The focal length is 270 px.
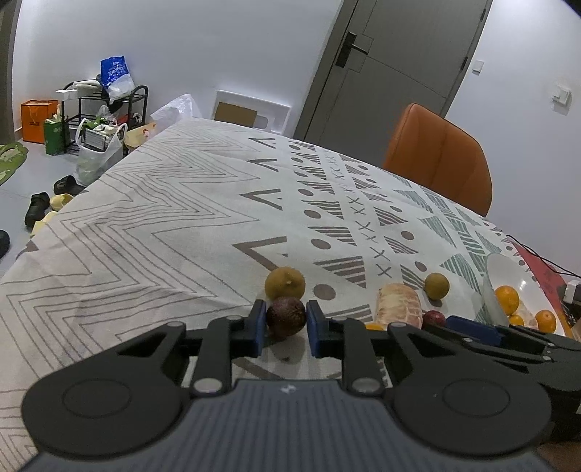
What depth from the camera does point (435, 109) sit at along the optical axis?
143.8 centimetres

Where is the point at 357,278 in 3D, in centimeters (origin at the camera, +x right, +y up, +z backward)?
(5.9, -3.1, -22.5)

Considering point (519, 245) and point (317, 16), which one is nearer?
point (519, 245)

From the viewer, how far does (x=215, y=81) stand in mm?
1380

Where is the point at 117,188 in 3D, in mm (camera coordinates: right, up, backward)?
(-161, 50, -215)

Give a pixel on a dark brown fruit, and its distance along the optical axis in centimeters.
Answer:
(285,318), 13.8 centimeters

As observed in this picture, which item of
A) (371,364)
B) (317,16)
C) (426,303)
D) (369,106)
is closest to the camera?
(371,364)

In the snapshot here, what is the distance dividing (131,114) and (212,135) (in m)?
1.428

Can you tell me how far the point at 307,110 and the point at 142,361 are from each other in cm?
167.4

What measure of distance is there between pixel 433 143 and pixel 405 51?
3.406 ft

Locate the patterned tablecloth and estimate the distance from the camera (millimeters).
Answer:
(152, 232), 191 millimeters

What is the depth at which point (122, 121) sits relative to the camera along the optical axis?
4.346 feet

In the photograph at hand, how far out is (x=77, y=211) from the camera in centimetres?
17.9

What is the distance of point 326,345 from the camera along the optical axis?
3.89 inches

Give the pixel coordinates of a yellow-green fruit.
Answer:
(285,283)

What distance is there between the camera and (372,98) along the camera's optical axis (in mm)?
1437

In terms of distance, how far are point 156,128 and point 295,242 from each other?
150.9 cm

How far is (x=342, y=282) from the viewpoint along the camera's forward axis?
219 millimetres

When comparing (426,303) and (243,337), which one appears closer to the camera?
(243,337)

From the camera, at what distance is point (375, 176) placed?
1.433 ft
